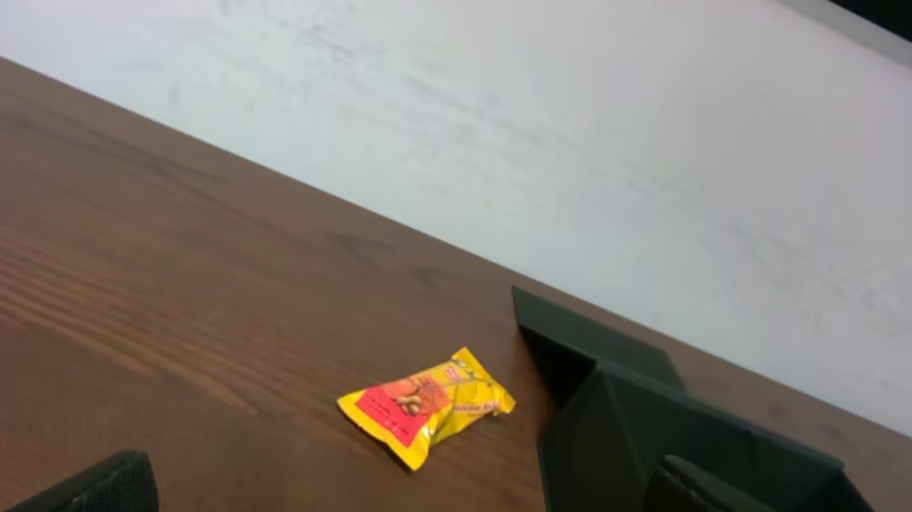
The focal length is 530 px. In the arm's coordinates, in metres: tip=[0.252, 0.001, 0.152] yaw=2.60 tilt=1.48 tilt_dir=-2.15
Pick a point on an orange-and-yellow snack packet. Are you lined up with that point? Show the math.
Orange-and-yellow snack packet: at (425, 401)
Spot straight below the gripper: below the picture
Gap right in the picture ≈ 0.075 m
Gap up in the picture ≈ 0.185 m
Picture right, in the arm's axes = (cos(yaw), sin(yaw)) = (cos(2.60), sin(2.60)) = (-0.857, 0.516)
Picture up, in the arm's axes = (-sin(yaw), cos(yaw)) = (-0.516, -0.857)
Move = gap right × picture right + gap up × picture up = 0.075 × (-0.857, 0.516) + 0.185 × (-0.516, -0.857) = (-0.160, -0.120) m
Target = tip + move = (0.252, 0.001) + (-0.160, -0.120) = (0.092, -0.119) m
Distance to move = √((-0.160)² + (-0.120)²) = 0.200 m
Lined up (within 0.02 m)? 0.200 ≥ 0.02, so no
